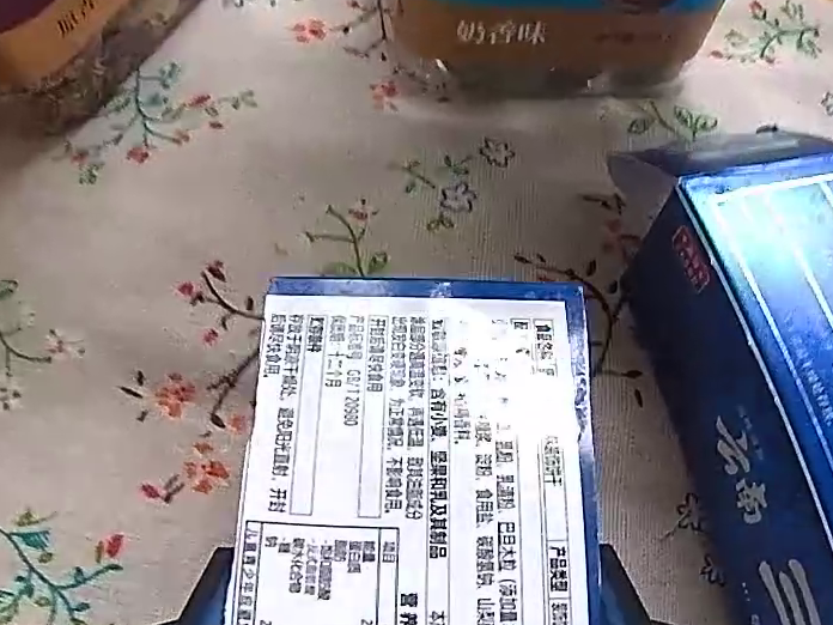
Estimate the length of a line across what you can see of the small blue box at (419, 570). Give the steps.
Actual size ≈ 5.4 cm
Endpoints: (230, 569), (599, 571)
Apparent size = √((599 - 230)² + (571 - 569)²) = 369 px
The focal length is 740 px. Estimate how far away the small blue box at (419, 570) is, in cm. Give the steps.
Distance from the camera = focal length · actual size / apparent size = 740 · 5.4 / 369 = 10.8 cm
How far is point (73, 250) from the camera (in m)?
0.172
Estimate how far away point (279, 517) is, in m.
0.108
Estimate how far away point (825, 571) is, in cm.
11.6
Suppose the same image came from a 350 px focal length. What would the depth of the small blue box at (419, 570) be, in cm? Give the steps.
Distance from the camera = focal length · actual size / apparent size = 350 · 5.4 / 369 = 5.1 cm
